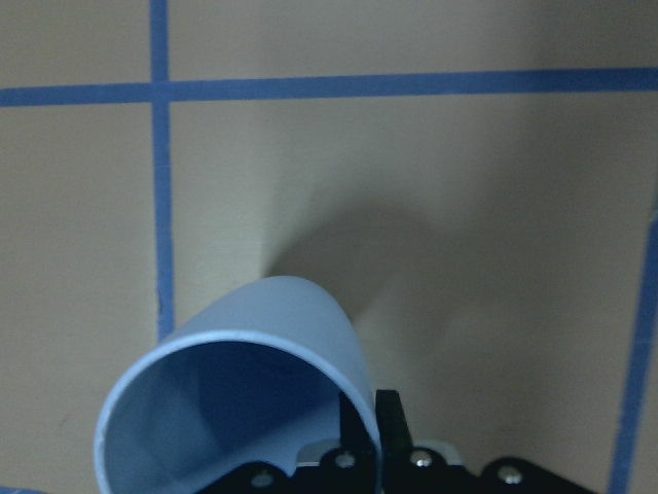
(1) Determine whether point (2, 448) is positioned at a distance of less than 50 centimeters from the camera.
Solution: yes
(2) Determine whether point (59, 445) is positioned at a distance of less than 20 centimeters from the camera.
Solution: no
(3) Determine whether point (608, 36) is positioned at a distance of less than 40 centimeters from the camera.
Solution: yes
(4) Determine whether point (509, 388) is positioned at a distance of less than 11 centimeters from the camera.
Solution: no
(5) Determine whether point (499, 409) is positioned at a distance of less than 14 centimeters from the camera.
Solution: no
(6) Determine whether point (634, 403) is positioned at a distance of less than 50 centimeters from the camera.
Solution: yes
